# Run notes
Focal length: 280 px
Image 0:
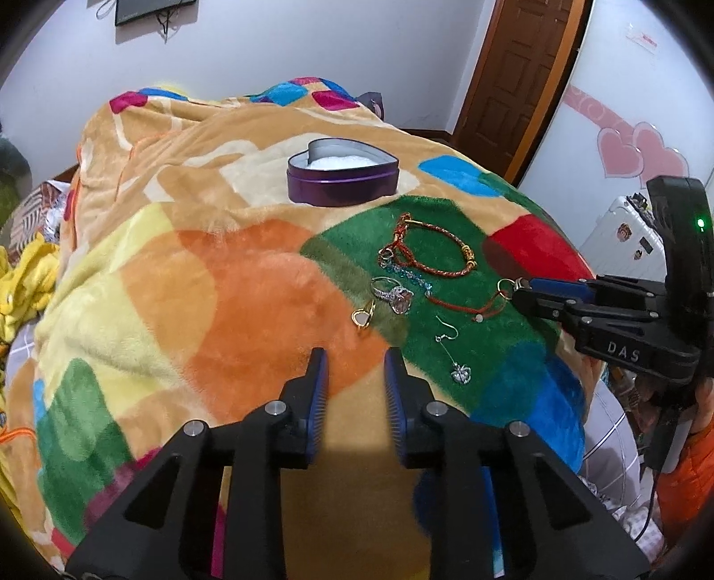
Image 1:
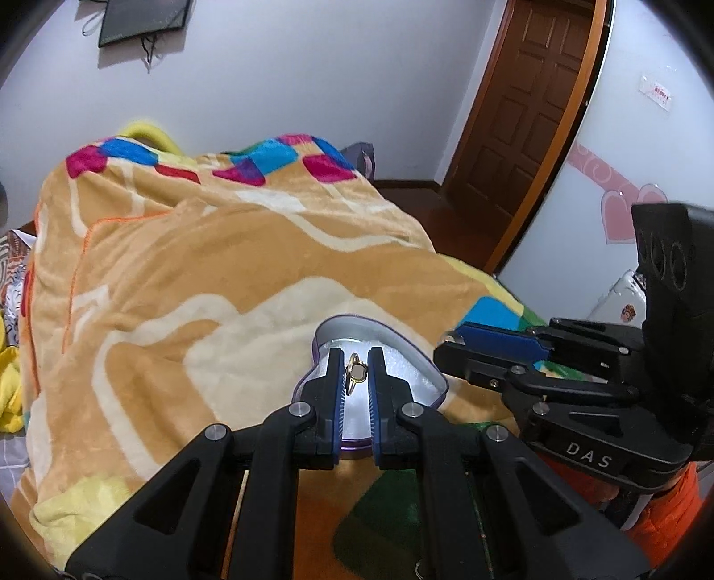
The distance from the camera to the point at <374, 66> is 1.153 metres.
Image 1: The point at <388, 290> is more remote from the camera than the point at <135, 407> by 0.143 metres.
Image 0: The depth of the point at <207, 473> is 0.055 metres.
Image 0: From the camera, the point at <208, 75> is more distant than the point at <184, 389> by 0.790 metres.
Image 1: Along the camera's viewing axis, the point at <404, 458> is 0.064 metres out.
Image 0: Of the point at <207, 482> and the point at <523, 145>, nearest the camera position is the point at <207, 482>.
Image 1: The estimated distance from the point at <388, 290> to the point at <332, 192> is 0.384 metres.
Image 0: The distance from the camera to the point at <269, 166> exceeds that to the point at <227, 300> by 0.144 metres.
